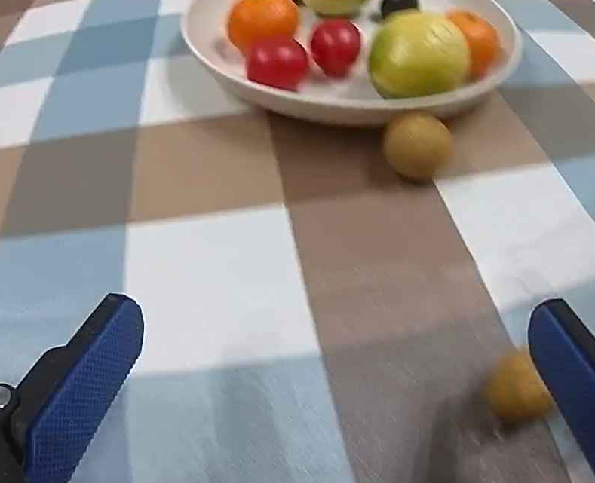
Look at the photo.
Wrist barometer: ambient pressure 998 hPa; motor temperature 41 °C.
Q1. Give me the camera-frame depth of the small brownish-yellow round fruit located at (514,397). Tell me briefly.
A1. Roughly 4.6 inches.

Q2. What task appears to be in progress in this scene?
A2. Picking up and sorting fruit

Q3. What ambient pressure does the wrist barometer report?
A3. 998 hPa

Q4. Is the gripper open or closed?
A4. Open

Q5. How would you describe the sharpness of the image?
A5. Slightly blurry

